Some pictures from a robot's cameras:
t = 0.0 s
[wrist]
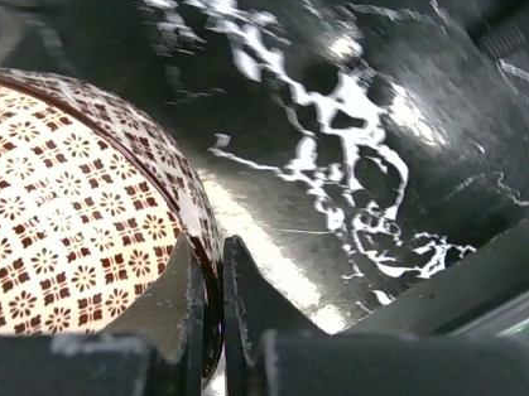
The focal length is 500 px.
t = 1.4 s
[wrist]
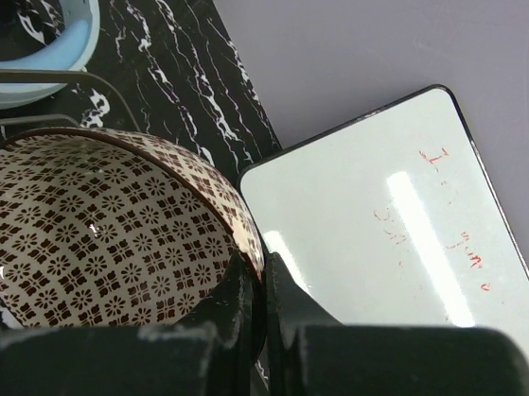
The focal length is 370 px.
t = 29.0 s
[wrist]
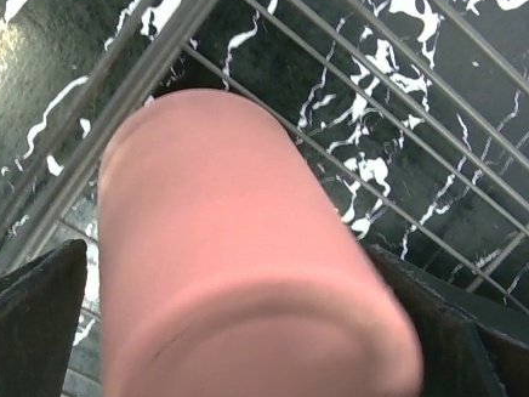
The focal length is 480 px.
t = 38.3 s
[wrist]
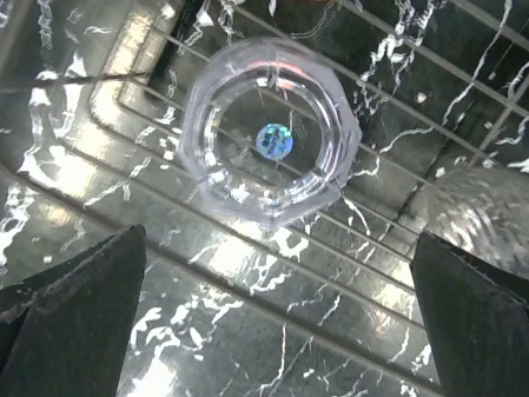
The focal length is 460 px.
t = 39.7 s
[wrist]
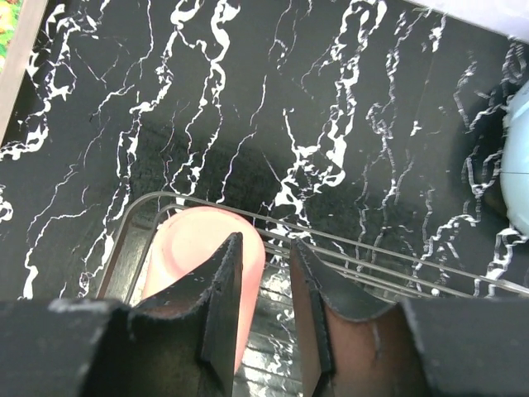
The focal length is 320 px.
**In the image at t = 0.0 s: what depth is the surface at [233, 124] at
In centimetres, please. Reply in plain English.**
Measured from the camera, the surface at [233, 124] is 25.3cm away.

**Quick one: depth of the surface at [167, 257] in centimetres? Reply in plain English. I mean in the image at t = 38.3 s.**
The depth at the surface at [167, 257] is 30.5cm.

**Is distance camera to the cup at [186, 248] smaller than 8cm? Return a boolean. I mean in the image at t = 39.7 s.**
false

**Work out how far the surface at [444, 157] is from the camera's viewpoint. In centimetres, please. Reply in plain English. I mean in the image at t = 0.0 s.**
Measured from the camera, the surface at [444, 157] is 23.9cm away.

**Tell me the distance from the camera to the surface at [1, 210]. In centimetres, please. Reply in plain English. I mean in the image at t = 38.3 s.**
The z-distance from the camera to the surface at [1, 210] is 29.7cm.

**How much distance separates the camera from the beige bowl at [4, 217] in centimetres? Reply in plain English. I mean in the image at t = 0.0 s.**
The depth of the beige bowl at [4, 217] is 17.9cm.

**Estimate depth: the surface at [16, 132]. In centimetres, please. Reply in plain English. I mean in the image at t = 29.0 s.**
The estimated depth of the surface at [16, 132] from the camera is 20.3cm.

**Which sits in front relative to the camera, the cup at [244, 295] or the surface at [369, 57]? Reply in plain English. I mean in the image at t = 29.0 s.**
Checking the cup at [244, 295] against the surface at [369, 57], the one with less depth is the cup at [244, 295].

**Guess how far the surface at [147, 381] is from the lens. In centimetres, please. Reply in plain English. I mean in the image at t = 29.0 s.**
Along the camera's viewing axis, the surface at [147, 381] is 8.1cm out.

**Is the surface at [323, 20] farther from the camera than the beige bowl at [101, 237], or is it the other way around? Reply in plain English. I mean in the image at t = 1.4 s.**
Of the surface at [323, 20] and the beige bowl at [101, 237], the one farther from the camera is the surface at [323, 20].

